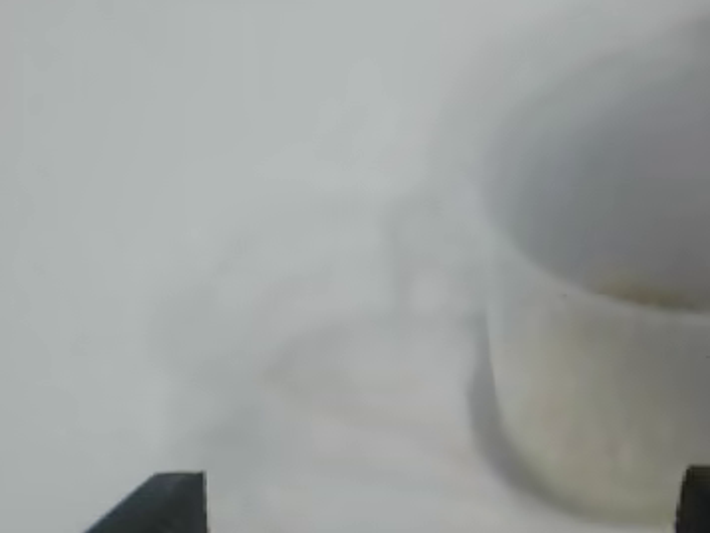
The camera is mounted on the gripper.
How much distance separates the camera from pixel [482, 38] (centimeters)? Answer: It's about 37.7 cm away.
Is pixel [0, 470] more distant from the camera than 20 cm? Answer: Yes.
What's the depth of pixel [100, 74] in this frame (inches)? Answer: Close to 15.0 in.
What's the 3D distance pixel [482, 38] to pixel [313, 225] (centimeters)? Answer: About 11.3 cm.
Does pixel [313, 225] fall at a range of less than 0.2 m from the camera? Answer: No.
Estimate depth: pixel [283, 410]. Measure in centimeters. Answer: Close to 26.3 cm.
